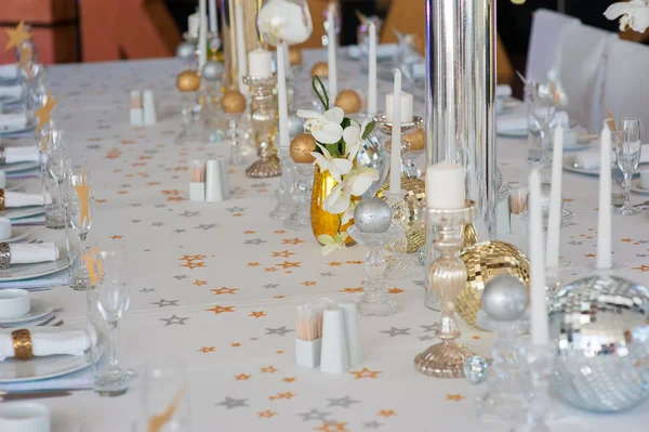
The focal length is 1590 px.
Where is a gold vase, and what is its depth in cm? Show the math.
Position in the image: (319, 212)
Endpoints: (316, 167), (345, 244)
Span in pixels = sqrt((345 - 316)**2 + (244 - 167)**2) = 82 px
Actual span ~ 13.8 cm
Depth = focal length * actual span / span in pixels = 1590 * 13.8 / 82 = 267.6 cm
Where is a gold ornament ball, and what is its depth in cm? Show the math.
Position in the image: (487, 271)
Endpoints: (455, 310), (514, 246)
Span in pixels = sqrt((514 - 455)**2 + (310 - 246)**2) = 87 px
Actual span ~ 12.2 cm
Depth = focal length * actual span / span in pixels = 1590 * 12.2 / 87 = 223.0 cm
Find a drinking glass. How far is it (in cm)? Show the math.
Position in the image: (111, 314)
Endpoints: (108, 250), (113, 395)
Span in pixels = sqrt((113 - 108)**2 + (395 - 250)**2) = 145 px
Actual span ~ 18.4 cm
Depth = focal length * actual span / span in pixels = 1590 * 18.4 / 145 = 201.8 cm
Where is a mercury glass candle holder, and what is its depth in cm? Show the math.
Position in the image: (447, 292)
Endpoints: (442, 377), (451, 210)
Span in pixels = sqrt((451 - 442)**2 + (377 - 210)**2) = 167 px
Actual span ~ 21.3 cm
Depth = focal length * actual span / span in pixels = 1590 * 21.3 / 167 = 202.8 cm
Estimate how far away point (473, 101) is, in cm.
233.7
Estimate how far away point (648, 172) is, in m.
2.983
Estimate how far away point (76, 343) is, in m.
2.119
